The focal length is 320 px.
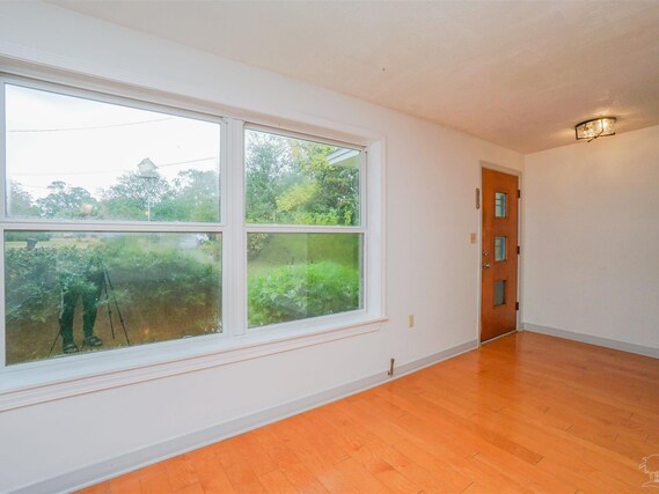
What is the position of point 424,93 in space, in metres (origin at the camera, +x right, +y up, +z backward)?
(0.74, 1.20, -2.50)

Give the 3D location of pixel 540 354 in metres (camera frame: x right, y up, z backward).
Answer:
(2.28, -1.16, -3.43)

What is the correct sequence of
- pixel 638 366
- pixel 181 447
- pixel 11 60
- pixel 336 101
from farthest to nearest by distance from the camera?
pixel 638 366 → pixel 336 101 → pixel 181 447 → pixel 11 60

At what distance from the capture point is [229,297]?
217cm

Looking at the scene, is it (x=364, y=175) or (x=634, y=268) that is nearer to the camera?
(x=364, y=175)

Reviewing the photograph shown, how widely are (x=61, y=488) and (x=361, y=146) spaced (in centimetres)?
291

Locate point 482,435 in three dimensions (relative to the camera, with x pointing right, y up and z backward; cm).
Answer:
(99, -122, -205)

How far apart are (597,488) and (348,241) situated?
2.12m

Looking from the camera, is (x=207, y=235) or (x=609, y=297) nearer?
(x=207, y=235)

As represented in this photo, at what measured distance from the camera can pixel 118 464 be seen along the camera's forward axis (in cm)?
175

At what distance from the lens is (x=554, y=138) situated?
3.57 meters

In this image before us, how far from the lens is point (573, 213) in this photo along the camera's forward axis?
12.6ft

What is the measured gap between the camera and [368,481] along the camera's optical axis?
5.54 ft

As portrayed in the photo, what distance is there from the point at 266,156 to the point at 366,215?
3.36ft

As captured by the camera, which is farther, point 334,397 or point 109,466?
point 334,397

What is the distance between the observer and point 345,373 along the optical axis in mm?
2616

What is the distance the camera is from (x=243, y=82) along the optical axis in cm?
210

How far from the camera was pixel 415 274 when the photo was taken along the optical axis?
3.08 metres

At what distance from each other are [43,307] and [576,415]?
3.40m

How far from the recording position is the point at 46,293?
1.68 meters

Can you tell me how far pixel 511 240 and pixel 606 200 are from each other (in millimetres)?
1042

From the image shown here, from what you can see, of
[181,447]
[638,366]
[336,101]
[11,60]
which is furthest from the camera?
[638,366]

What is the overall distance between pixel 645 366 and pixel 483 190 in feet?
7.62
